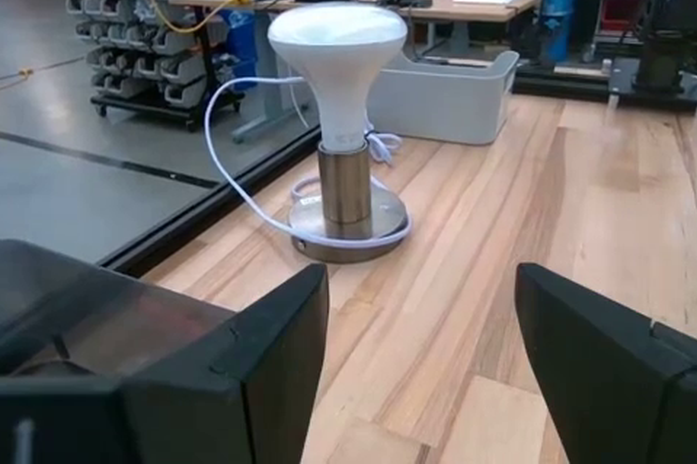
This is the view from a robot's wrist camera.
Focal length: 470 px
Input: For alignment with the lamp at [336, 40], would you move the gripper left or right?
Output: left
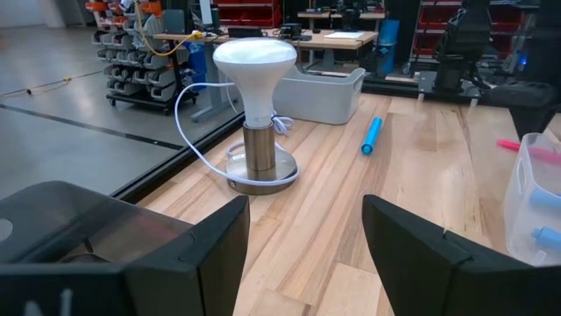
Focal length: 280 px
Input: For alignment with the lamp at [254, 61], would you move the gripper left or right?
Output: left
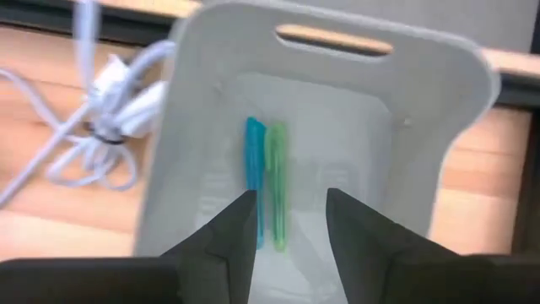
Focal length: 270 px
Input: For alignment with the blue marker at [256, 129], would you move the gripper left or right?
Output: left
